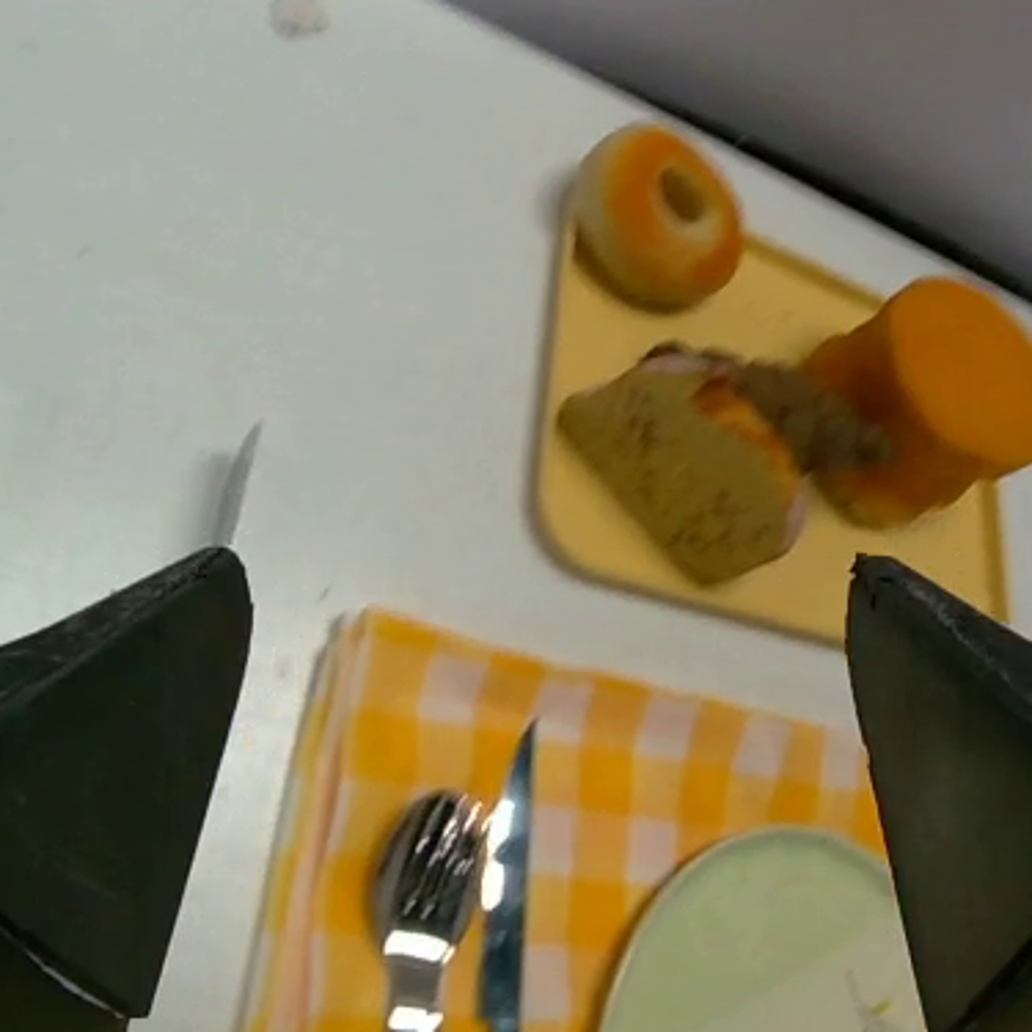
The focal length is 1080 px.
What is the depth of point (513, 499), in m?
0.478
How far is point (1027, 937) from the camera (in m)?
0.087
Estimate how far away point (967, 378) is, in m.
0.542
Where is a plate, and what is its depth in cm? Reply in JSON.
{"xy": [763, 981], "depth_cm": 45.4}
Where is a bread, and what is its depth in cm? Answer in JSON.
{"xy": [653, 213], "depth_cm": 51.8}
